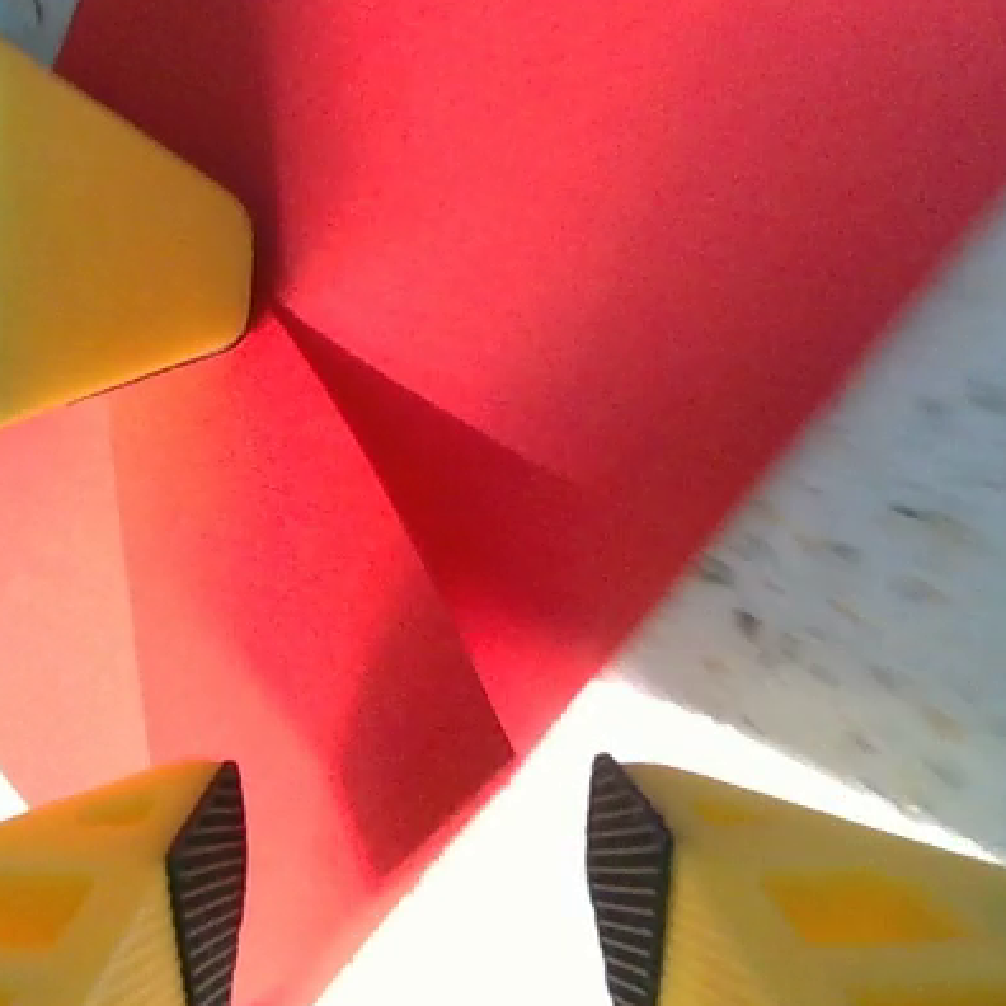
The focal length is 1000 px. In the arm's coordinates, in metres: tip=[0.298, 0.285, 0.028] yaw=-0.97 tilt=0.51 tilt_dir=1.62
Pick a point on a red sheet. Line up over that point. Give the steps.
Red sheet: at (605, 118)
Going straight down, the gripper lands at: (503, 706)
Error right in the picture ≈ 0.011 m
Error up in the picture ≈ 0.064 m
Picture right, in the arm's axes = (cos(yaw), sin(yaw)) = (cos(-0.97), sin(-0.97)) = (0.565, -0.825)
Picture up, in the arm's axes = (-sin(yaw), cos(yaw)) = (0.825, 0.565)
Move = error right × picture right + error up × picture up = 0.011 × (0.565, -0.825) + 0.064 × (0.825, 0.565) = (0.059, 0.027) m
Goal = tip + move = (0.298, 0.285) + (0.059, 0.027) = (0.357, 0.312) m
Distance to move = √(0.059² + 0.027²) = 0.065 m
Lined up before moving (within 0.02 m)? 0.065 ≥ 0.02, so no
